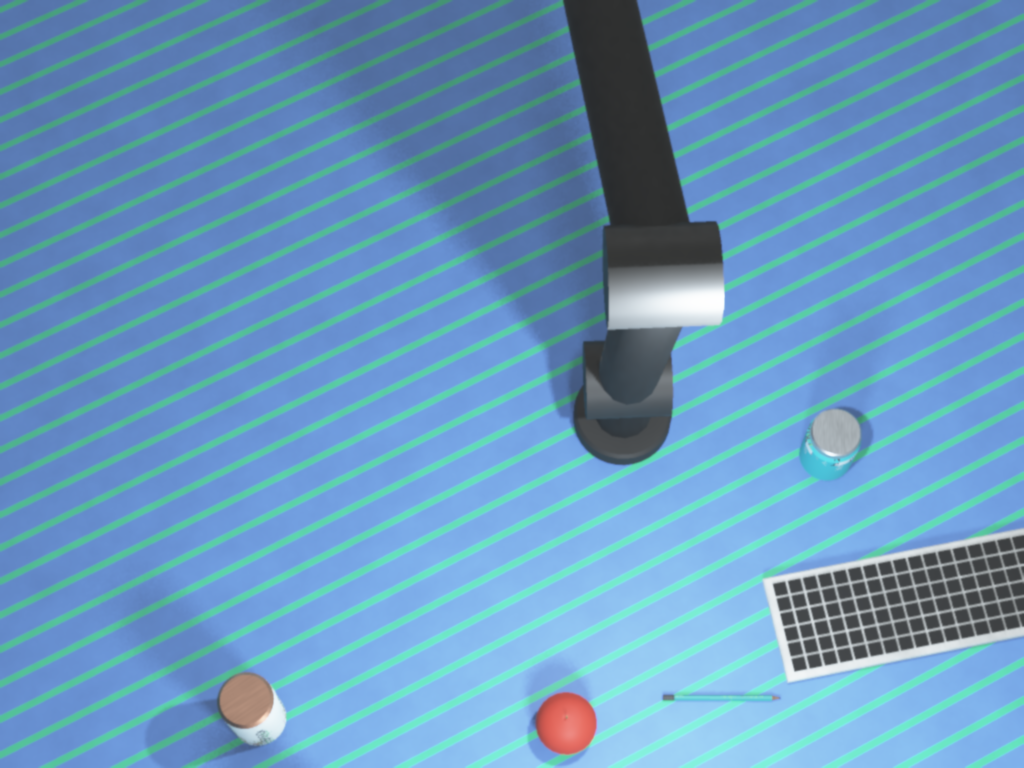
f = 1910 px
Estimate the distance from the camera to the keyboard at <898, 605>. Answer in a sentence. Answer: The keyboard at <898, 605> appears at a camera distance of 2.34 metres.
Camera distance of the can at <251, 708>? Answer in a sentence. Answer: From the lens, the can at <251, 708> is about 2.19 metres away.
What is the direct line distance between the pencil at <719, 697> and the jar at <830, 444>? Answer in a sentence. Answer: The pencil at <719, 697> and the jar at <830, 444> are 0.33 metres apart.
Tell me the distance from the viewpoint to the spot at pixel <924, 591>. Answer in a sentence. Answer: From the viewpoint of this photo, the spot at pixel <924, 591> is 2.34 metres away.
